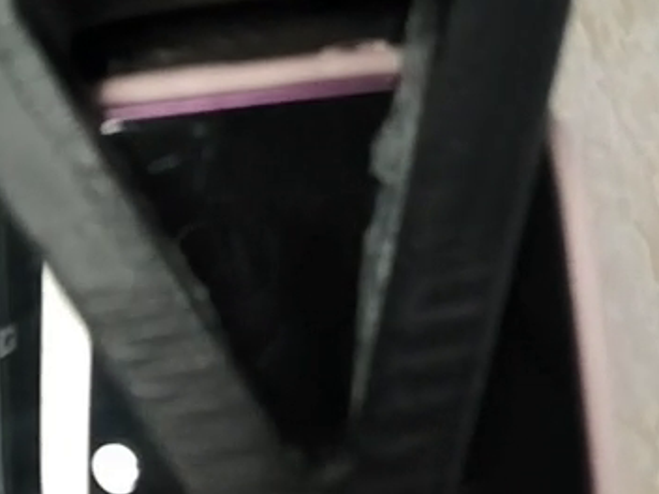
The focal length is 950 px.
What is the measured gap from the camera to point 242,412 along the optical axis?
0.080 metres

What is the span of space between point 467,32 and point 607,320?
328 millimetres

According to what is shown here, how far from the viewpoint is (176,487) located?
8.8 cm

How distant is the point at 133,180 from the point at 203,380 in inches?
0.83

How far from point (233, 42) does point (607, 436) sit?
53 mm

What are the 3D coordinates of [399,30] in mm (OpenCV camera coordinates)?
(7, -21, 91)

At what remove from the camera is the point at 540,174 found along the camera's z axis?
9.1cm

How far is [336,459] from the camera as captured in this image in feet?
0.272

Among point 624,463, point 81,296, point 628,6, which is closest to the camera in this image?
point 81,296

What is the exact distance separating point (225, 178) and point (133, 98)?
1.1 cm

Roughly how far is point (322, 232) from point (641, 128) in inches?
15.20

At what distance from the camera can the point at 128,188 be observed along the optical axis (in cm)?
7.8

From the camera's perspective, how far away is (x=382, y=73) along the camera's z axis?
0.090 metres

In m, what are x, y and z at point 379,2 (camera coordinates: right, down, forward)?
(0.005, -0.024, 0.091)

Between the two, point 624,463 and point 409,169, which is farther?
point 624,463

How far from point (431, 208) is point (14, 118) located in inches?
1.36

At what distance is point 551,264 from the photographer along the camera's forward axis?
0.091 m

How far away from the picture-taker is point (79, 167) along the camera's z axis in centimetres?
7.4

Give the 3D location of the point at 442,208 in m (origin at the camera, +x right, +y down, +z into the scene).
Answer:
(0.009, -0.003, 0.079)

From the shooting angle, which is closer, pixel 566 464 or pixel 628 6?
pixel 566 464

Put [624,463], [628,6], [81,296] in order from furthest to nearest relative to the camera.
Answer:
[628,6]
[624,463]
[81,296]

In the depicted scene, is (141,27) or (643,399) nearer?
(141,27)

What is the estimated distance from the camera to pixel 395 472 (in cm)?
8.2
